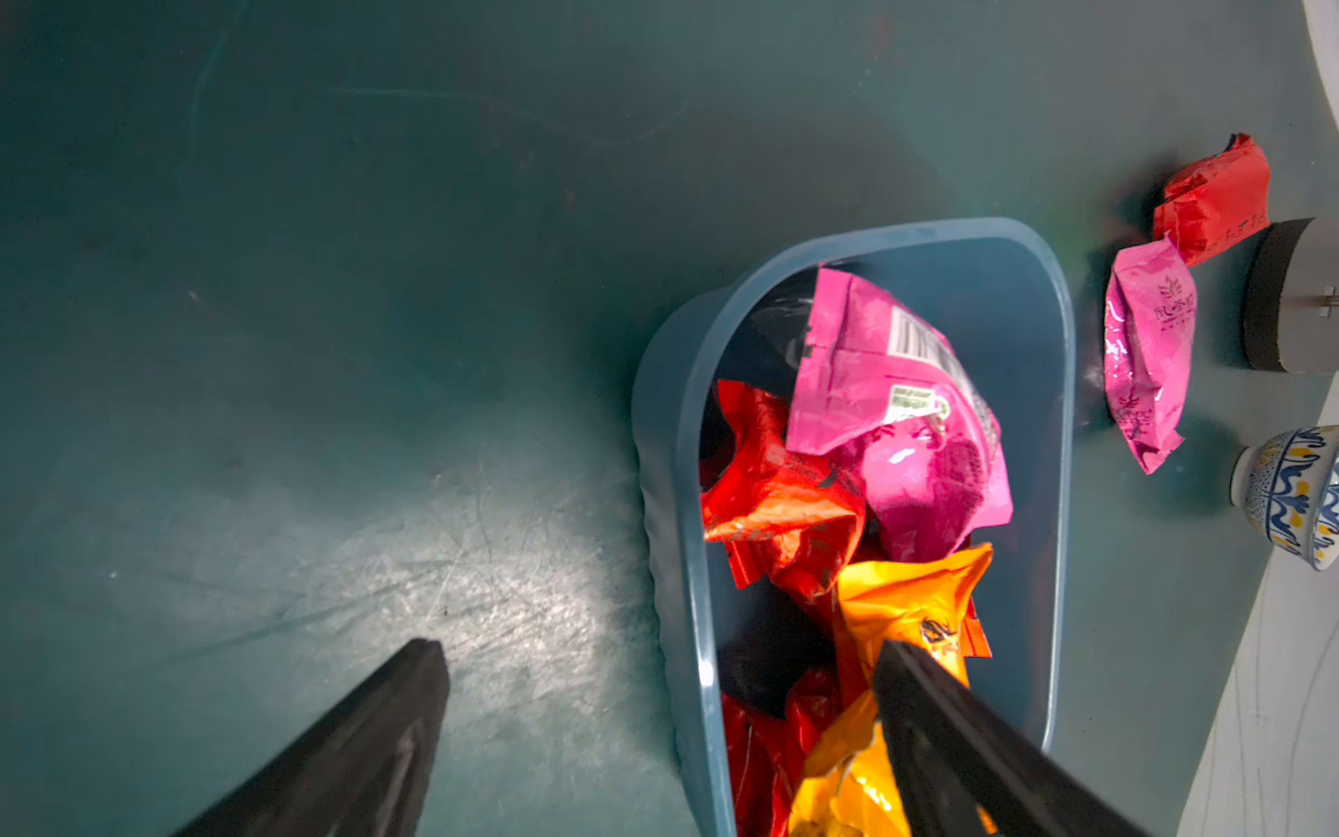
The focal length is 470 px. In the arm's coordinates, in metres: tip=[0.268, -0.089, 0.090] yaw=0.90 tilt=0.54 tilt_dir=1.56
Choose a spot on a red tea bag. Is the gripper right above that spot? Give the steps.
Red tea bag: pixel (783, 507)
Spot straight below the gripper: (568, 528)
Error right in the image ≈ 0.054 m
Error up in the image ≈ 0.015 m
Image right, in the arm's axes = (cos(yaw), sin(yaw)) = (cos(0.90), sin(0.90)) = (0.622, 0.783)
Image up, in the arm's axes = (-sin(yaw), cos(yaw)) = (-0.783, 0.622)
Move = error right * image right + error up * image up = 0.054 * (0.622, 0.783) + 0.015 * (-0.783, 0.622) = (0.022, 0.052) m
Goal = tip + move = (0.268, -0.089) + (0.022, 0.052) = (0.290, -0.037) m
Length of the move = sqrt(0.022^2 + 0.052^2) = 0.056 m
Lined up (within 0.02 m)? 0.056 >= 0.02, so no
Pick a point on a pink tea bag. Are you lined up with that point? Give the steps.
Pink tea bag: pixel (1151, 291)
Spot straight below the gripper: (568, 528)
Error right in the image ≈ 0.337 m
Error up in the image ≈ 0.084 m
Image right, in the arm's axes = (cos(yaw), sin(yaw)) = (cos(0.90), sin(0.90)) = (0.622, 0.783)
Image up, in the arm's axes = (-sin(yaw), cos(yaw)) = (-0.783, 0.622)
Move = error right * image right + error up * image up = 0.337 * (0.622, 0.783) + 0.084 * (-0.783, 0.622) = (0.144, 0.316) m
Goal = tip + move = (0.268, -0.089) + (0.144, 0.316) = (0.412, 0.227) m
Length of the move = sqrt(0.144^2 + 0.316^2) = 0.347 m
Lined up (within 0.02 m)? 0.347 >= 0.02, so no
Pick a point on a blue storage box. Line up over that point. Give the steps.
Blue storage box: pixel (973, 274)
Spot straight below the gripper: (568, 528)
Error right in the image ≈ 0.138 m
Error up in the image ≈ 0.083 m
Image right, in the arm's axes = (cos(yaw), sin(yaw)) = (cos(0.90), sin(0.90)) = (0.622, 0.783)
Image up, in the arm's axes = (-sin(yaw), cos(yaw)) = (-0.783, 0.622)
Move = error right * image right + error up * image up = 0.138 * (0.622, 0.783) + 0.083 * (-0.783, 0.622) = (0.021, 0.160) m
Goal = tip + move = (0.268, -0.089) + (0.021, 0.160) = (0.289, 0.071) m
Length of the move = sqrt(0.021^2 + 0.160^2) = 0.161 m
Lined up to begin with (within 0.02 m)? 0.161 >= 0.02, so no
